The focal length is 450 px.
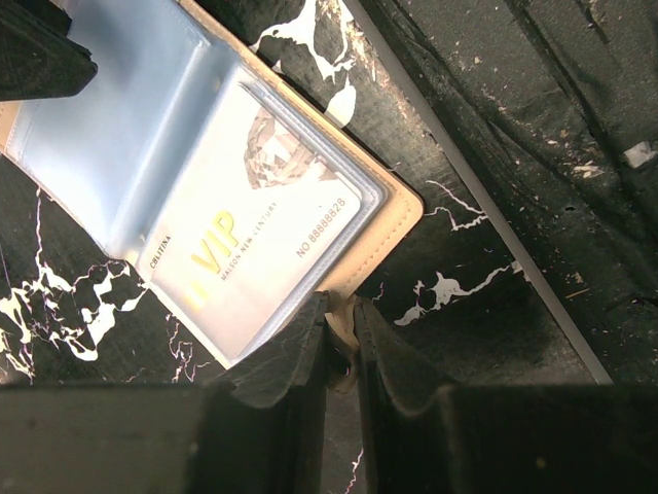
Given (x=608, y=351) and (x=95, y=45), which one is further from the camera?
(x=95, y=45)

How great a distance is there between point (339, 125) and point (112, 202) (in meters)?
0.097

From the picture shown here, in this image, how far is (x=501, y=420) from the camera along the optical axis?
1.22 inches

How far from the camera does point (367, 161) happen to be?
0.424 feet

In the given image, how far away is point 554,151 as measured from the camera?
0.120 metres

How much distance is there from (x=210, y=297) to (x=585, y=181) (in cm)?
13.0

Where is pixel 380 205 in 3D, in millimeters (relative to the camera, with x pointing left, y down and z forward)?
(-15, -12, 129)

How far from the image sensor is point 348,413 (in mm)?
169

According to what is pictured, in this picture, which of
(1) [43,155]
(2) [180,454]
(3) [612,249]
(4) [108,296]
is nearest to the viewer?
(2) [180,454]

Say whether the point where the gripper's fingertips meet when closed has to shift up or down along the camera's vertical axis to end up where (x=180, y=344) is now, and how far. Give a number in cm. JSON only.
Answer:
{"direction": "down", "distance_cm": 2.4}

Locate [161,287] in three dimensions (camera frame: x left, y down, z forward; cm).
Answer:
(6.5, 1.6, 17.7)

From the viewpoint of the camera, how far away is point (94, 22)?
15.4 centimetres

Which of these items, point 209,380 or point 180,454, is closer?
point 180,454

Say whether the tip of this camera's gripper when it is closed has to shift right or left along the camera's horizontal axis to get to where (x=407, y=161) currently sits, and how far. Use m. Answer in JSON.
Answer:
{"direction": "right", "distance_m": 0.019}

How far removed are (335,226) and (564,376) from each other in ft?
0.268

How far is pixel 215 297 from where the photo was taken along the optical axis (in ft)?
0.545

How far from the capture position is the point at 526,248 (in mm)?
132

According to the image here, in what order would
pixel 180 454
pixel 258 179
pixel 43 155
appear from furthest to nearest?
pixel 43 155 > pixel 258 179 > pixel 180 454

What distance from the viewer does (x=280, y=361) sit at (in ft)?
0.289

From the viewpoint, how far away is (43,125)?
178 millimetres

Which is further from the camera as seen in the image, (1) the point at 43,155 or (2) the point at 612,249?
(1) the point at 43,155

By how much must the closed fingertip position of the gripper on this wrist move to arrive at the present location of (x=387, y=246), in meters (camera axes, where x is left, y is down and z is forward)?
(-0.014, -0.019, -0.013)

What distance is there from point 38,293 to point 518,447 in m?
0.259

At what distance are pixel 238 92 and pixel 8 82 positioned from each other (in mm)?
62

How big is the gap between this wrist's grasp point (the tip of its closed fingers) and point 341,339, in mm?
12

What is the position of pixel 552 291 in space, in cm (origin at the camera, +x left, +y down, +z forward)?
(-6.6, 1.3, 12.8)

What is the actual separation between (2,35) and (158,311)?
0.115 m
